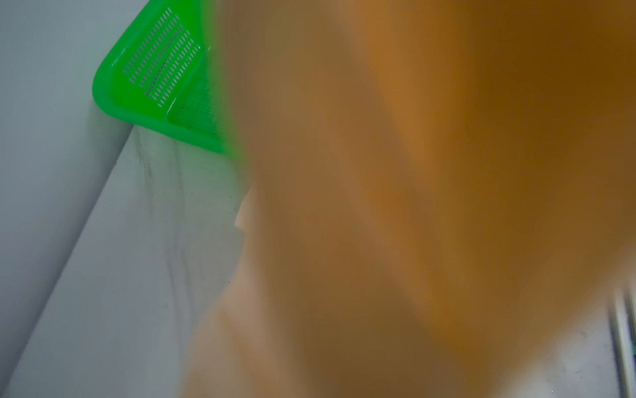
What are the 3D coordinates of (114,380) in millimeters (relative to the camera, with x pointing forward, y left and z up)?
(281, 250, -217)

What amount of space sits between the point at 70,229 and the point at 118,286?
0.424 feet

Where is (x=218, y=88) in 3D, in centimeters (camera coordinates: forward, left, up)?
(40.0, 16.9, 18.0)

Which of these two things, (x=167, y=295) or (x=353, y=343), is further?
(x=167, y=295)

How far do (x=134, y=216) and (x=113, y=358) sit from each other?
0.582 feet

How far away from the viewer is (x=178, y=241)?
32.8cm

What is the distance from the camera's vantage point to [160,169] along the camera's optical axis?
14.44 inches

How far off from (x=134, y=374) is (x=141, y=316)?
2.46 inches

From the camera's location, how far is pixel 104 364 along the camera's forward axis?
28.8 cm

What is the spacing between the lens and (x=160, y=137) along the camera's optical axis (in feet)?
1.266

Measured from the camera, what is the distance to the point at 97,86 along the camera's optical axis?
11.87 inches

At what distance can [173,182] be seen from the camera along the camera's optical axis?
35.8 cm

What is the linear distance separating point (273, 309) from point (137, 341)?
23.1 centimetres

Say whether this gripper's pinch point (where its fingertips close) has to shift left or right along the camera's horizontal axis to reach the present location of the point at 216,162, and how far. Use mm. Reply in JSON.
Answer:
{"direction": "left", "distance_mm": 155}

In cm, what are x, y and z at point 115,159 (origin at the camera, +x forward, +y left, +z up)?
(39.8, 35.2, 6.1)

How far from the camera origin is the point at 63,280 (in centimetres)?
32.6

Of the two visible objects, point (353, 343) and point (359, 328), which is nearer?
point (353, 343)

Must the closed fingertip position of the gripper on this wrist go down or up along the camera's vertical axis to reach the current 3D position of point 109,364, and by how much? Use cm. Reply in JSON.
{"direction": "down", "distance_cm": 15.1}

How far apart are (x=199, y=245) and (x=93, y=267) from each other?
0.161m

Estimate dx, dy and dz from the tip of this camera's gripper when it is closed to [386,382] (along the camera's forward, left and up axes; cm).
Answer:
(13.6, -7.7, -12.9)

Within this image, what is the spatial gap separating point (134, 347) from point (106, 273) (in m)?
0.110

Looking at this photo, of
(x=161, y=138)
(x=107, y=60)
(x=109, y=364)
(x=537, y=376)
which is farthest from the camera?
(x=161, y=138)

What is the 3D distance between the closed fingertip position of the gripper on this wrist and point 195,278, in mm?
275

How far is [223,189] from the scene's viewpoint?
1.138 ft

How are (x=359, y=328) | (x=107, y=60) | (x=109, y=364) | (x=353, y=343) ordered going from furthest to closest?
(x=107, y=60), (x=109, y=364), (x=359, y=328), (x=353, y=343)

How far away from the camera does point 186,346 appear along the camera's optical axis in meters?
0.286
